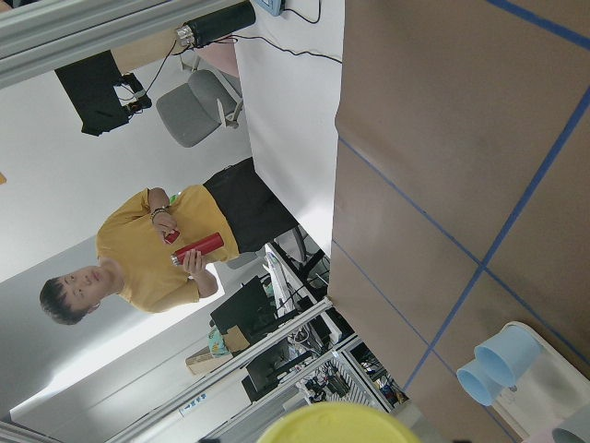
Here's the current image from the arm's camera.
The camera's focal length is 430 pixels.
Input: distance from camera to the surface at x=18, y=44?
Output: Approximately 44.3cm.
Input: distance from camera to the surface at x=452, y=104?
Output: Approximately 60.8cm.
Input: distance from camera to the surface at x=402, y=43?
Output: Approximately 63.2cm.
Input: distance from camera to the surface at x=280, y=76?
Output: Approximately 125.3cm.
Input: distance from camera to the surface at x=206, y=27?
Output: Approximately 115.9cm.
